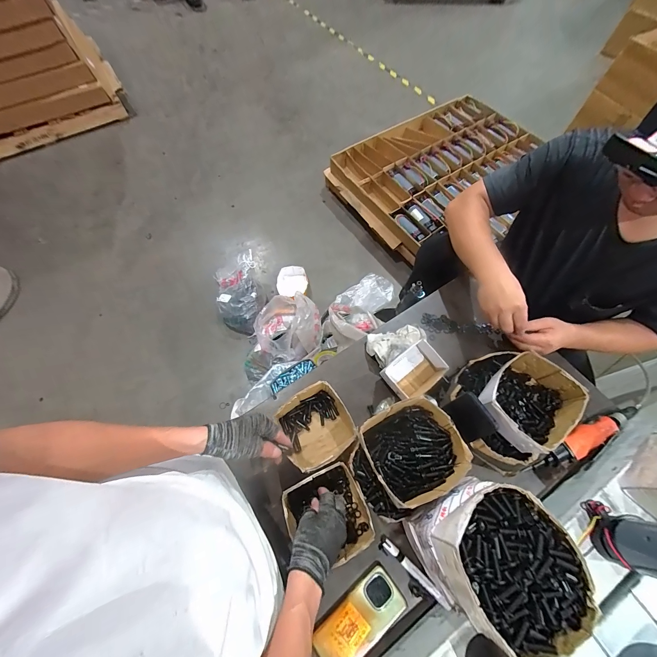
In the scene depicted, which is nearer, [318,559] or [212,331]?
[318,559]

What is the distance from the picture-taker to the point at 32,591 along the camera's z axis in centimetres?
19.2

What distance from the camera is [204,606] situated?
0.975ft

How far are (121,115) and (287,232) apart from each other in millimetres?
1464

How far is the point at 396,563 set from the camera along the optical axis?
1.796ft

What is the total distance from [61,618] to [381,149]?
219.4cm

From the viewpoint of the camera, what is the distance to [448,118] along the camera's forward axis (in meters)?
1.888

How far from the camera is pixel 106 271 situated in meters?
1.616

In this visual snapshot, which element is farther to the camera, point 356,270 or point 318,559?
point 356,270

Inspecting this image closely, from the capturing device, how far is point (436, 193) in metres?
1.595

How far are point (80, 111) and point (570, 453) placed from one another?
282.6cm

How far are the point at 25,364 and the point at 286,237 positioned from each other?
142.5 cm

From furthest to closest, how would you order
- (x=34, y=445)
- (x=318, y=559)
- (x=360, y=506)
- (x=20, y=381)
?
(x=20, y=381)
(x=360, y=506)
(x=318, y=559)
(x=34, y=445)

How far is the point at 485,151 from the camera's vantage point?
169.8 centimetres

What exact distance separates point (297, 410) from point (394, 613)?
39.0 centimetres

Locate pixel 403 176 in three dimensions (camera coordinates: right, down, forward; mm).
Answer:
(425, -857, 1676)

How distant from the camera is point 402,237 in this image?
5.126 feet

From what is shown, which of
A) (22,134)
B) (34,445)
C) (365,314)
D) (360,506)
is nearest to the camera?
(34,445)

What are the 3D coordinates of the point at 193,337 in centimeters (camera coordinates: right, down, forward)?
(-68.4, 4.6, 150.3)

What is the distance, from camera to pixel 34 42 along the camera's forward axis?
1446 millimetres

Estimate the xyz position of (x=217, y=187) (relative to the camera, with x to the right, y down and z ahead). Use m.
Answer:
(-0.662, -0.844, 1.774)

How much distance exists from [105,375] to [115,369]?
0.156ft

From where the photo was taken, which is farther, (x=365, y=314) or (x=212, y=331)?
(x=212, y=331)
